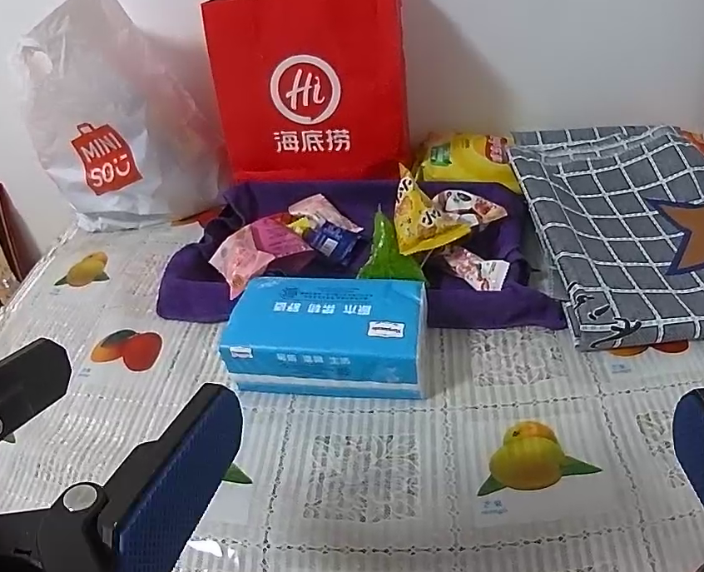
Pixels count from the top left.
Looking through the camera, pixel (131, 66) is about 523 mm away.
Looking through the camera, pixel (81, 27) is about 463 mm away.
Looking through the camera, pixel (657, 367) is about 368 mm away.
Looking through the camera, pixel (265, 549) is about 303 mm away.
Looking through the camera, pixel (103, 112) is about 534 mm away.
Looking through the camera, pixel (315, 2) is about 483 mm away.
